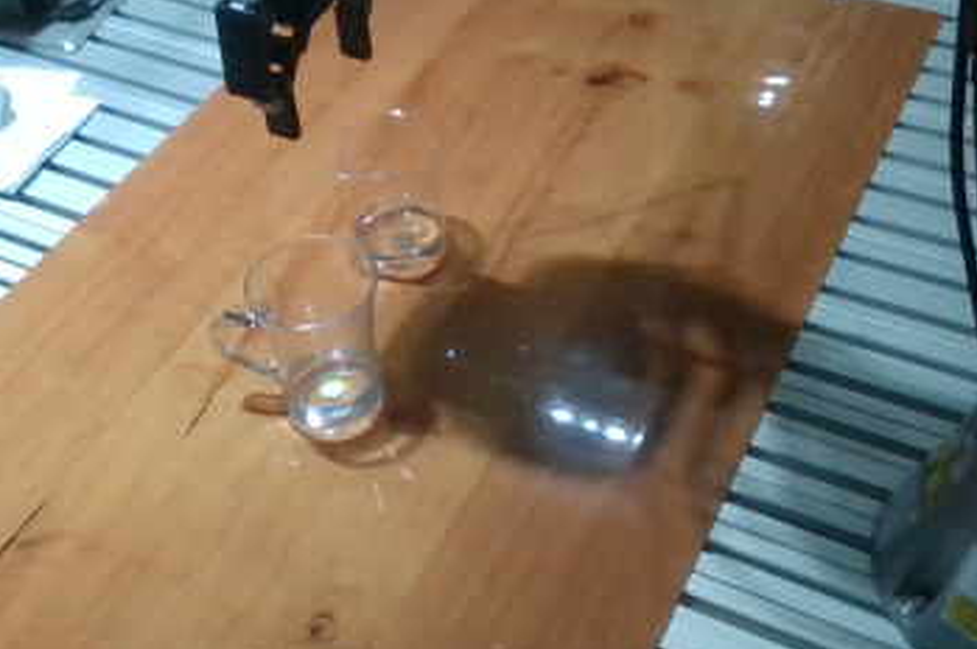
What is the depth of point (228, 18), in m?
0.73
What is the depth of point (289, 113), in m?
0.79
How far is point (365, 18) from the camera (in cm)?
83.3
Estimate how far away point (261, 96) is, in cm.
75.1
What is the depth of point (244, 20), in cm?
72.1
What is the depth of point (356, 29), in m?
0.84
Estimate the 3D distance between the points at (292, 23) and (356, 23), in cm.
8.4
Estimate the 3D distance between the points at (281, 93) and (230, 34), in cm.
5.0
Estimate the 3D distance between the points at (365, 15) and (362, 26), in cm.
0.9
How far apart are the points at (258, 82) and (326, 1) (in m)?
0.08
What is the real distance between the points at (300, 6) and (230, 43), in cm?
4.9
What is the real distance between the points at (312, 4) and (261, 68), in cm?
5.1
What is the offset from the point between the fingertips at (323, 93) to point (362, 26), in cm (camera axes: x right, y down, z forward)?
2.5, -4.4, 0.3
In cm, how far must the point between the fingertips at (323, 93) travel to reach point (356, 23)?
5.1
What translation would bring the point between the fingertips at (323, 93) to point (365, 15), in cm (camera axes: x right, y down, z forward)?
2.8, -5.0, -0.4
